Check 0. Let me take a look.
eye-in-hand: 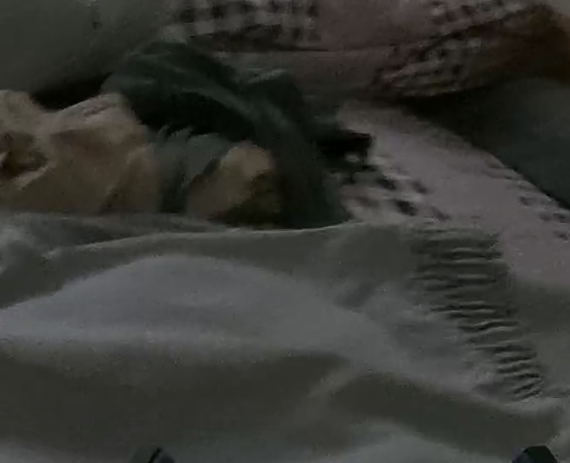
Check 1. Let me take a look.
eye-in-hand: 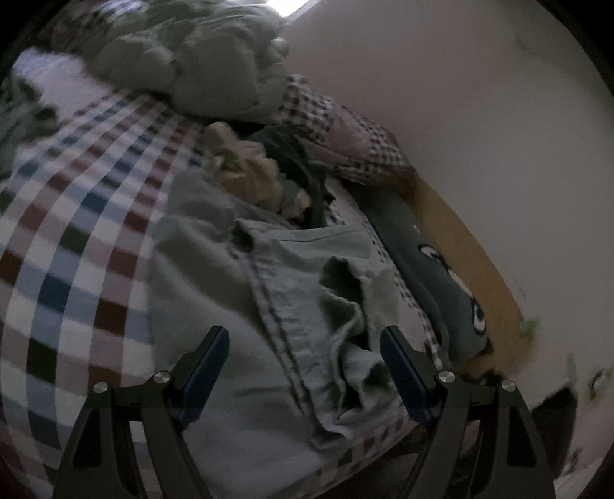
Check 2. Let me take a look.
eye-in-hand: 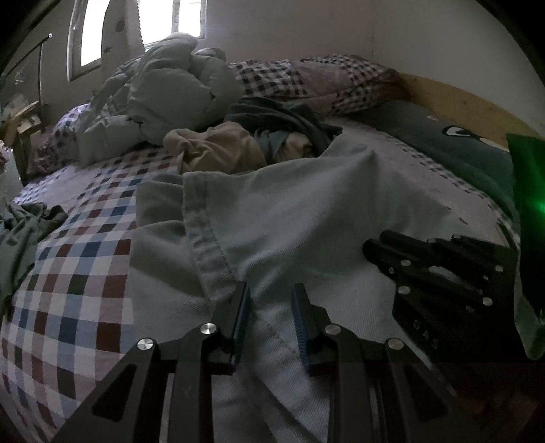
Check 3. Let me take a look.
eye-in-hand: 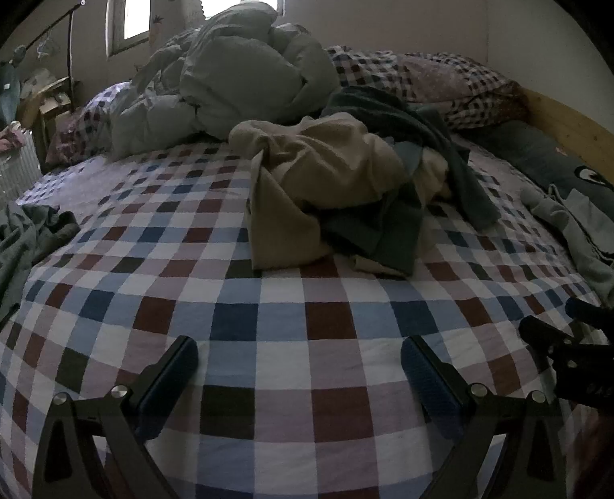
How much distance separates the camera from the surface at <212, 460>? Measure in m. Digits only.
0.067

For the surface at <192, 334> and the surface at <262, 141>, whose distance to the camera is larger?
surface at <262, 141>

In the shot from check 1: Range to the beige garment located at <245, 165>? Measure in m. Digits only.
0.277

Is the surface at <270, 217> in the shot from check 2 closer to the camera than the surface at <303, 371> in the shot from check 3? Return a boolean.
false

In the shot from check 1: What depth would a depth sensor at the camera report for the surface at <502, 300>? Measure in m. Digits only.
0.801

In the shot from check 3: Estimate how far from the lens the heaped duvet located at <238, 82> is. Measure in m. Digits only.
0.333

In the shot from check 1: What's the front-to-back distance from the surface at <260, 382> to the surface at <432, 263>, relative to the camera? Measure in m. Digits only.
0.688

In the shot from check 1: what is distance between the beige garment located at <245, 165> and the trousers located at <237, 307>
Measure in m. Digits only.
0.188

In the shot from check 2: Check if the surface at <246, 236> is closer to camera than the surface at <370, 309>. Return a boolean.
false

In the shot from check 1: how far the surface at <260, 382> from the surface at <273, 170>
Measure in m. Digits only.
0.264

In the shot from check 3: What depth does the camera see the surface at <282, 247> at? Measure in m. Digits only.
0.163

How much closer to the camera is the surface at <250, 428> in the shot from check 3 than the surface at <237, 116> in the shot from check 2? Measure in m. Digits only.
0.259

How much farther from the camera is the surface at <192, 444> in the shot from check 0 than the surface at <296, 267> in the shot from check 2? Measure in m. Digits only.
0.035

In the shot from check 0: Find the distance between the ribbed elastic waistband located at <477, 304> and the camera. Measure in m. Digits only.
0.282

